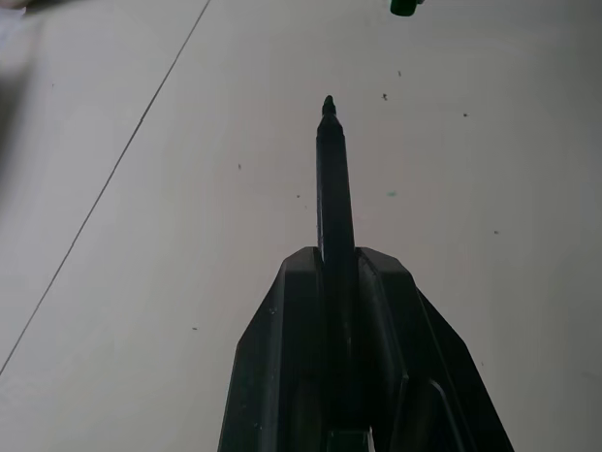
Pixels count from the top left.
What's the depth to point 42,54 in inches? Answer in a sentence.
Judging by eye, point 42,54 is 14.1 inches from the camera.

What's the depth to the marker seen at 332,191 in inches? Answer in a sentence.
Judging by eye, the marker seen at 332,191 is 3.8 inches from the camera.

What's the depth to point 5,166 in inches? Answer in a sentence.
Judging by eye, point 5,166 is 10.9 inches from the camera.

